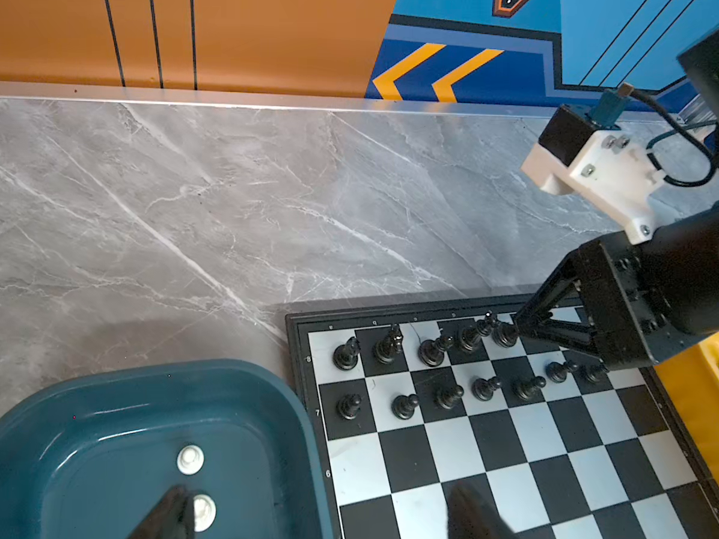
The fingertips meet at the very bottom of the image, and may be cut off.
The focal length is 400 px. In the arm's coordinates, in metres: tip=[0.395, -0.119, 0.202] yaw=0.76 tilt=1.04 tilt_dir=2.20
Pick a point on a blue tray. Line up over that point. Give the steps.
Blue tray: pixel (21, 485)
Spot straight below the gripper: (251, 535)
Error right in the image ≈ -0.125 m
Error up in the image ≈ 0.021 m
Image right, in the arm's axes = (cos(yaw), sin(yaw)) = (cos(0.76), sin(0.76)) = (0.725, 0.689)
Image up, in the arm's axes = (-sin(yaw), cos(yaw)) = (-0.689, 0.725)
Move = error right · image right + error up · image up = -0.125 · (0.725, 0.689) + 0.021 · (-0.689, 0.725) = (-0.105, -0.071) m
New position = tip + move = (0.395, -0.119) + (-0.105, -0.071) = (0.290, -0.190) m
Distance to move = √((-0.105)² + (-0.071)²) = 0.127 m
Already lined up (within 0.02 m)? 0.127 ≥ 0.02, so no
